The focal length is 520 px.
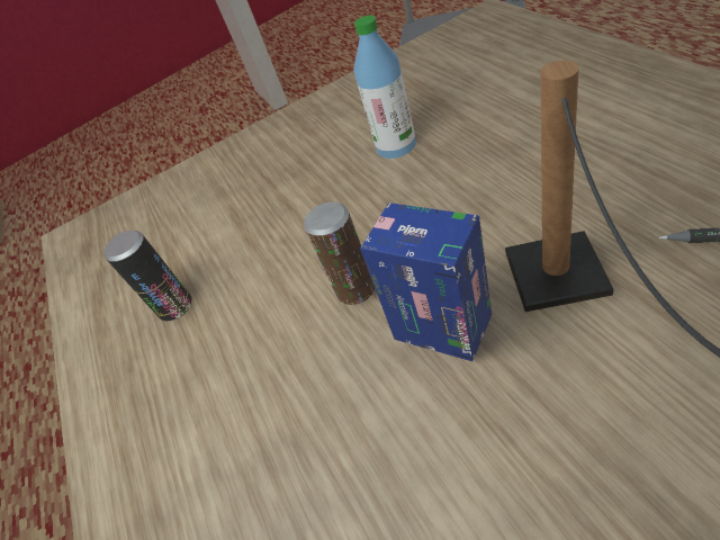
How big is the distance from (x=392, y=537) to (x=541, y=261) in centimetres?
34.2

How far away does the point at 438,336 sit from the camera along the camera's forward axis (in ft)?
1.84

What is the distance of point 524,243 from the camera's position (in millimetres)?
639

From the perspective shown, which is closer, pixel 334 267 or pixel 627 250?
pixel 627 250

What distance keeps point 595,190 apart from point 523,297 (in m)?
0.21

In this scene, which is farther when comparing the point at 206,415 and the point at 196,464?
the point at 206,415

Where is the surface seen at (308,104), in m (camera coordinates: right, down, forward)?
(-0.102, -0.330, 1.041)

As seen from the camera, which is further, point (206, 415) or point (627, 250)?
point (206, 415)

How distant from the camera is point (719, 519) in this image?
0.42 m

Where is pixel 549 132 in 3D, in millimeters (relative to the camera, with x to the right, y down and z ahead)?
(167, -121, 461)

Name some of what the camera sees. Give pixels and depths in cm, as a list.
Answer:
- box [431,277]: 48.2 cm
- can [339,252]: 59.1 cm
- bottle [383,92]: 76.3 cm

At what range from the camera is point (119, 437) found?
62.3 centimetres

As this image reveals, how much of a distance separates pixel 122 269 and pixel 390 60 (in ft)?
1.51

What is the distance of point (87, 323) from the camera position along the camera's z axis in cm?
77.5

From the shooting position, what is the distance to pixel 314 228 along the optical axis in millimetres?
574

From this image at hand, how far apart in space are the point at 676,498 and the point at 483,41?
872mm

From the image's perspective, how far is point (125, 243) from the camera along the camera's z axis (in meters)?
0.65

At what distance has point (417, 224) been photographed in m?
0.50
